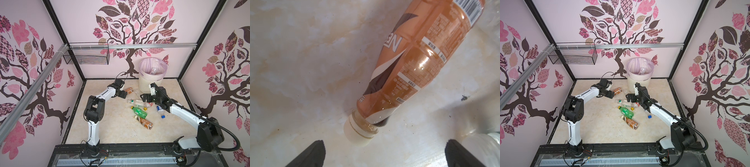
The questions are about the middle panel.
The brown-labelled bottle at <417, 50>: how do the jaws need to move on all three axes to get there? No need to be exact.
Approximately 27 mm right, 58 mm up and 37 mm forward.
